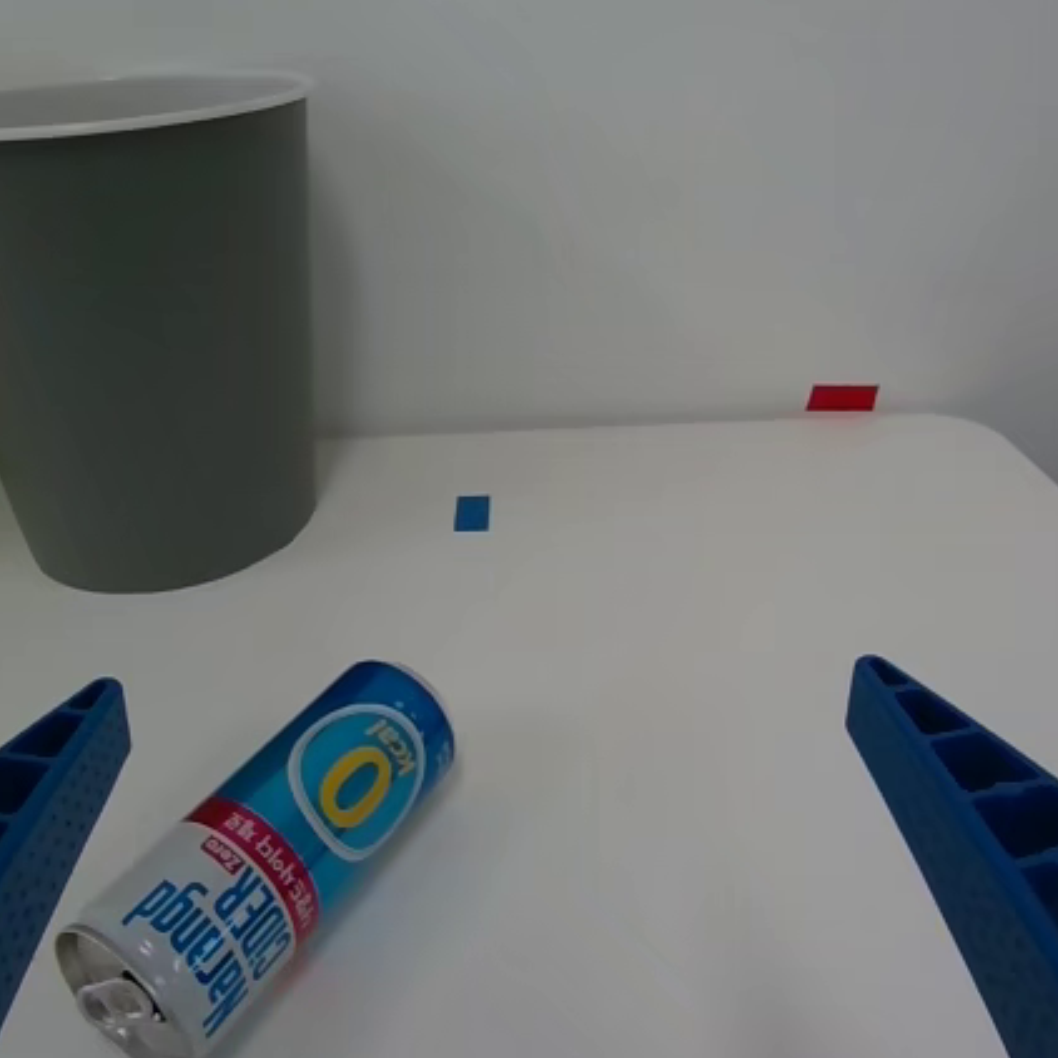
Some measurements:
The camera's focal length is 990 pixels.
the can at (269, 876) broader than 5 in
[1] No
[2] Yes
1
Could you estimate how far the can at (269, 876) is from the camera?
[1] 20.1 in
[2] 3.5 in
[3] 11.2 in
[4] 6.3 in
3
